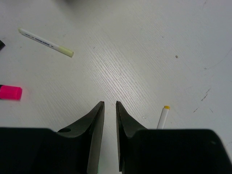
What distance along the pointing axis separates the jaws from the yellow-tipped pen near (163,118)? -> Ignoring sideways offset, the yellow-tipped pen near (163,118) is ahead of the fingertips along the gripper's pointing direction by 0.063 metres.
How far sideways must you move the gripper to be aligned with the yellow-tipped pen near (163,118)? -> The side-to-side move that centers the gripper on the yellow-tipped pen near (163,118) is 0.107 metres to the right.
